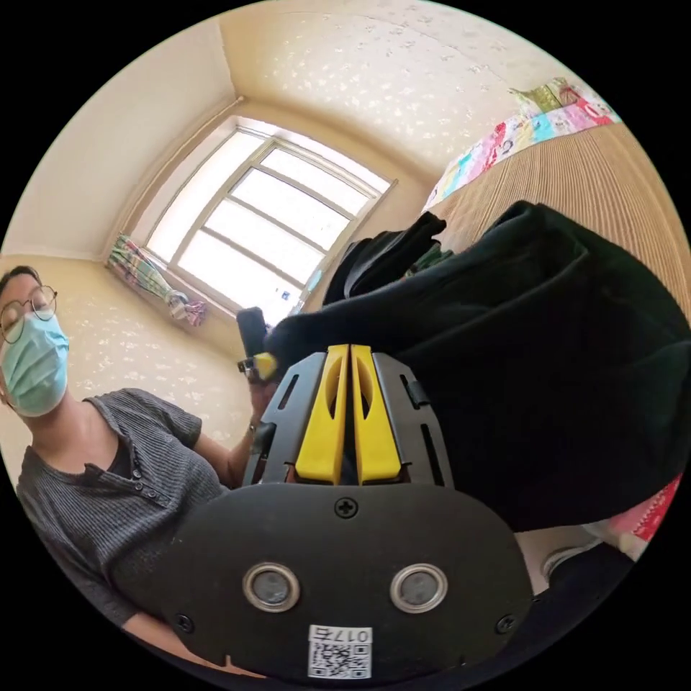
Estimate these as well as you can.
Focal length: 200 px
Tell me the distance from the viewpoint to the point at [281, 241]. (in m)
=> 1.97 meters or so.
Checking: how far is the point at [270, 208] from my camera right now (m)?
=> 1.87 meters from the camera.
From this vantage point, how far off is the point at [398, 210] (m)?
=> The depth is 1.85 meters.
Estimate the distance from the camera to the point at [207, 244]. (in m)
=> It's roughly 1.83 meters from the lens.
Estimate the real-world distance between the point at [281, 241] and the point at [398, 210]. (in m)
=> About 1.34 meters apart.
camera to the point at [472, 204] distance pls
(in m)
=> Looks like 0.62 meters.
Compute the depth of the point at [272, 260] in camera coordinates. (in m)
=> I'd estimate 1.99 meters.
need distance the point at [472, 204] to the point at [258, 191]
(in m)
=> roughly 2.36 meters
